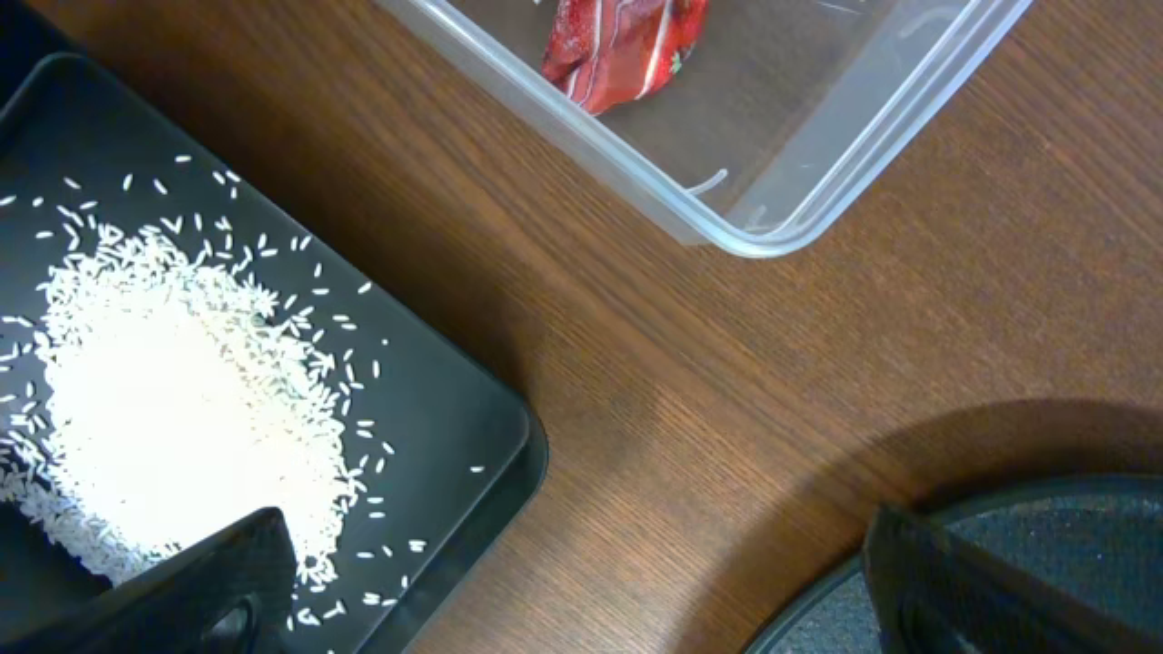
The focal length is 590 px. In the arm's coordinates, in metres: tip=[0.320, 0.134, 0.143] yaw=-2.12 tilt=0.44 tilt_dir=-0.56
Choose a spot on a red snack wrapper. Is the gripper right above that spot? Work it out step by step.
Red snack wrapper: at (620, 48)
Where the gripper would land: (579, 402)
Error right in the picture ≈ 0.014 m
Error up in the picture ≈ 0.135 m
Picture right, in the arm's axes = (cos(yaw), sin(yaw)) = (cos(-2.12), sin(-2.12)) = (-0.522, -0.853)
Picture up, in the arm's axes = (-sin(yaw), cos(yaw)) = (0.853, -0.522)
Move = error right · picture right + error up · picture up = 0.014 · (-0.522, -0.853) + 0.135 · (0.853, -0.522) = (0.108, -0.082) m
Goal = tip + move = (0.320, 0.134) + (0.108, -0.082) = (0.428, 0.052) m
Distance to move = √(0.108² + (-0.082)²) = 0.136 m
Lined up (within 0.02 m)? 0.136 ≥ 0.02, so no
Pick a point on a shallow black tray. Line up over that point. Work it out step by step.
Shallow black tray: at (82, 133)
Where the gripper would land: (579, 402)
Error right in the picture ≈ -0.201 m
Error up in the picture ≈ 0.108 m
Picture right, in the arm's axes = (cos(yaw), sin(yaw)) = (cos(-2.12), sin(-2.12)) = (-0.522, -0.853)
Picture up, in the arm's axes = (-sin(yaw), cos(yaw)) = (0.853, -0.522)
Move = error right · picture right + error up · picture up = -0.201 · (-0.522, -0.853) + 0.108 · (0.853, -0.522) = (0.197, 0.115) m
Goal = tip + move = (0.320, 0.134) + (0.197, 0.115) = (0.517, 0.249) m
Distance to move = √(0.197² + 0.115²) = 0.228 m
Lined up before the move (within 0.02 m)? 0.228 ≥ 0.02, so no
